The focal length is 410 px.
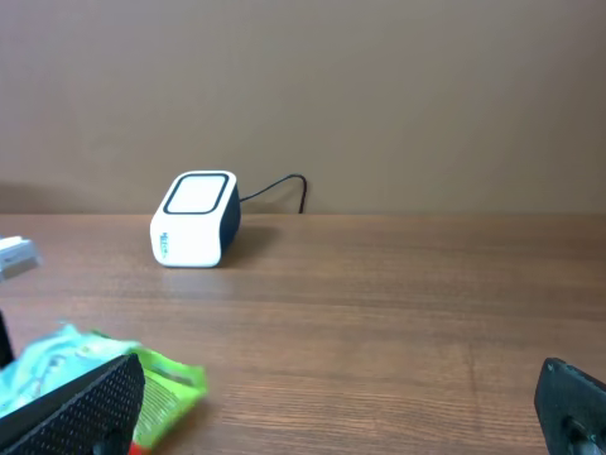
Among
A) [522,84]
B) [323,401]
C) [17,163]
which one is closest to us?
[323,401]

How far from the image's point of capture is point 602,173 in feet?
1.749

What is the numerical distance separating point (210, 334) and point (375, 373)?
0.540ft

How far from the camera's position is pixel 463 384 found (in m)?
0.314

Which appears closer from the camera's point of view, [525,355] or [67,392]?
[67,392]

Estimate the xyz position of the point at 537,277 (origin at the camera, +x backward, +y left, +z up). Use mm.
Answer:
(-431, -260, -55)

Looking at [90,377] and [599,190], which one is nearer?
[90,377]

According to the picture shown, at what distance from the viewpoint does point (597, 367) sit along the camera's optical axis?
0.313 m

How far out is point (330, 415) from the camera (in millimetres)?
303

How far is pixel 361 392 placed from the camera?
319 millimetres

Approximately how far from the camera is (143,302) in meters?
0.463

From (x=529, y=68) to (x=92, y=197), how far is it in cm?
69.3

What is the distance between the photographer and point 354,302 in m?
0.424

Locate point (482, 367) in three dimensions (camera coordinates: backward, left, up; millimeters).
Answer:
(-328, -150, -116)

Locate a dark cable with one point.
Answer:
(304,191)

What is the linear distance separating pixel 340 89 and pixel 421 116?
0.384ft

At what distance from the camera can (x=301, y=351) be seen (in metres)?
0.368

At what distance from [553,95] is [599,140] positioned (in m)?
0.092
